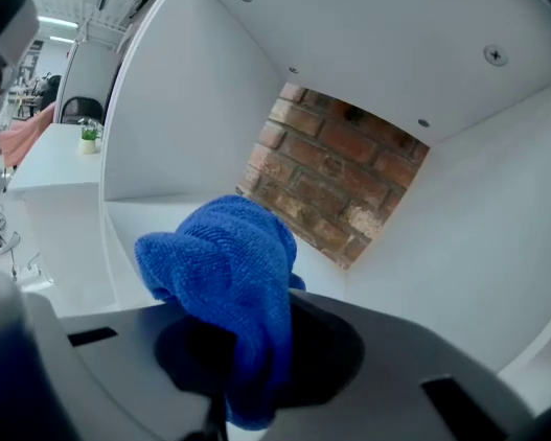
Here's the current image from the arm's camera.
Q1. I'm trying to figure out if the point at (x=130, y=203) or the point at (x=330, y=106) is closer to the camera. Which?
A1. the point at (x=130, y=203)

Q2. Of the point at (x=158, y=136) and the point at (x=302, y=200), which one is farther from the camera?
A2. the point at (x=302, y=200)

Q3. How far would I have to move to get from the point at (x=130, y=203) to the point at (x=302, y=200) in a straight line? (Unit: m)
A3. approximately 0.303 metres

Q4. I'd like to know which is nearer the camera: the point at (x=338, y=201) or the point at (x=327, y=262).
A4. the point at (x=327, y=262)

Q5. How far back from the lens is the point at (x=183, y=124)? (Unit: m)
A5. approximately 0.142 metres

